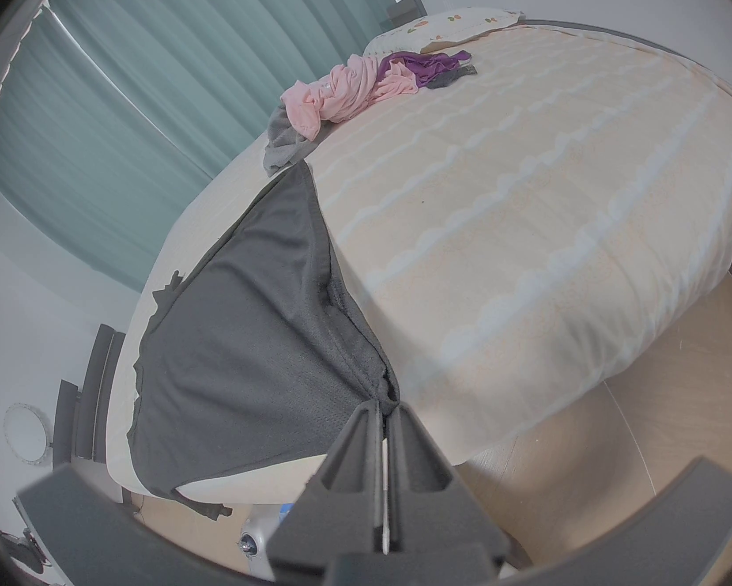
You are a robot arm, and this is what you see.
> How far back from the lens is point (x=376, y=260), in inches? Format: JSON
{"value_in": 7}
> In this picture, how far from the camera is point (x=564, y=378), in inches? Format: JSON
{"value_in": 4}
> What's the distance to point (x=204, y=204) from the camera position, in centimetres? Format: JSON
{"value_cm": 81}
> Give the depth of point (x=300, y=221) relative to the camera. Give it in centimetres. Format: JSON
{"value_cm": 27}
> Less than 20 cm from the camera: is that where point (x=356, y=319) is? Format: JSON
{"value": true}
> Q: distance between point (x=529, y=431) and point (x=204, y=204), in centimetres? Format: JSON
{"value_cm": 113}
